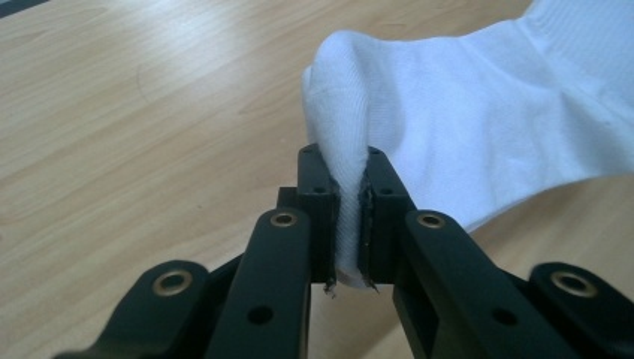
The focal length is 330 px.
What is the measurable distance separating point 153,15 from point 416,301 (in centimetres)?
30.5

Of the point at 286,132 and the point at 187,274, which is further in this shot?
the point at 286,132

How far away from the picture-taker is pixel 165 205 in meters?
0.192

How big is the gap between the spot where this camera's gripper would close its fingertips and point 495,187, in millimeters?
68

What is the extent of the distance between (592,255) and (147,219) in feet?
0.833

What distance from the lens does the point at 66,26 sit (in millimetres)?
266

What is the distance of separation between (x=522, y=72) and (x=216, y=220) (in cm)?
18.3

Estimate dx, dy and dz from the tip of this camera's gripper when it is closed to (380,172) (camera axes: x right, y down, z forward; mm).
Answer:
(9, -4, -16)

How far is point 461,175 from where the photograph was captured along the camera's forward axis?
0.131 meters

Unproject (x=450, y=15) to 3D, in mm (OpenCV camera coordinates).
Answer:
(114, -140, 274)

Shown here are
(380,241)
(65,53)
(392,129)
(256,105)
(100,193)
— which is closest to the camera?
(380,241)

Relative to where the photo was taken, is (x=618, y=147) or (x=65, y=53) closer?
(x=618, y=147)

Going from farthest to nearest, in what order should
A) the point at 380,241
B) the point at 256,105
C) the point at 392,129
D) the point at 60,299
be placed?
the point at 256,105
the point at 60,299
the point at 392,129
the point at 380,241

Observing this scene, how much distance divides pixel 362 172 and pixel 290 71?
16.8 centimetres

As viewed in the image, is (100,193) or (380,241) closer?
(380,241)

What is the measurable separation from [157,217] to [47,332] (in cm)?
7.4

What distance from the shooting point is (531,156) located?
14.7cm

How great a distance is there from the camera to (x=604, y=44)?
6.16 inches

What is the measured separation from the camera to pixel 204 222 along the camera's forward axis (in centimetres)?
18.8

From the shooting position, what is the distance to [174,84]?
237 millimetres

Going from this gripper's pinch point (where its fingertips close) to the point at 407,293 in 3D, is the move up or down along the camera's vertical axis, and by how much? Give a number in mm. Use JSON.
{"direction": "down", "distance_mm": 26}

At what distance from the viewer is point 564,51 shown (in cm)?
16.7

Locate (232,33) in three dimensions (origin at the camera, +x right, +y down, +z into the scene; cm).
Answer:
(-6.9, -11.9, 26.3)

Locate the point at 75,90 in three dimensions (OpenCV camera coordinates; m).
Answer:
(-0.176, -0.065, 0.234)

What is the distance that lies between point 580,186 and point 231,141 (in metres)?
0.223

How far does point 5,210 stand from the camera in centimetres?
19.0

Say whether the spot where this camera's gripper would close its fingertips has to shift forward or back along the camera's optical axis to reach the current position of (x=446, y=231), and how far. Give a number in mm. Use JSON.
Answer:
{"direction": "back", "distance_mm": 38}
